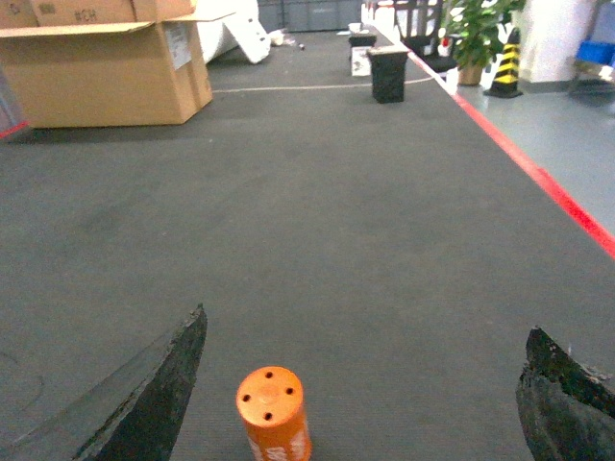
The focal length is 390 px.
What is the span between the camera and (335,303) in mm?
443

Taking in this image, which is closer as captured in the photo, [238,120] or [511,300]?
[511,300]

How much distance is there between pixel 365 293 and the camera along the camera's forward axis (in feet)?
1.493

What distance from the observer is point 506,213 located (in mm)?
592

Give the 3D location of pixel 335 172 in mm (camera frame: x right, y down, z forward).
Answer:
(41, -131, 750)

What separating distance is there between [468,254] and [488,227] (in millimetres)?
83

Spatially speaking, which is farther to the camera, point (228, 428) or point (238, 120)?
point (238, 120)

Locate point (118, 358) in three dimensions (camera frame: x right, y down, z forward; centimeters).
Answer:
(-20.1, 12.2, 39.3)

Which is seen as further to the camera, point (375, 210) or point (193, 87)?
point (193, 87)

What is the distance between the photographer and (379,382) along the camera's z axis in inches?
13.96

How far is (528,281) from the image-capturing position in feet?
1.510

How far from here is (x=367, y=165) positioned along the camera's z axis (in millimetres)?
770

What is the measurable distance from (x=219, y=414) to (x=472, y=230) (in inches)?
16.45

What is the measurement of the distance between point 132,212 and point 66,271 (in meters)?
0.160

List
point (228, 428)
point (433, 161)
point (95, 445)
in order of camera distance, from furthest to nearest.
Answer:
point (433, 161) → point (228, 428) → point (95, 445)

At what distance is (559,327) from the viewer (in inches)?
15.76

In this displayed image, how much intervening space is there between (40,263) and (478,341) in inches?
22.75

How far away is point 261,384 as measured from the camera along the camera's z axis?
26.8 cm

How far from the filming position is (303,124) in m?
0.995

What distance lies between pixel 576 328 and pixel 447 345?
138 millimetres

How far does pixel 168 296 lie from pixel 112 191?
1.204 feet

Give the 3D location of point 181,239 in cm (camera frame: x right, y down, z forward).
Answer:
(-19.9, 0.0, 57.5)

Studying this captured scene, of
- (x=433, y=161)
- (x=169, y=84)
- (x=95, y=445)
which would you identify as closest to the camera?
(x=95, y=445)
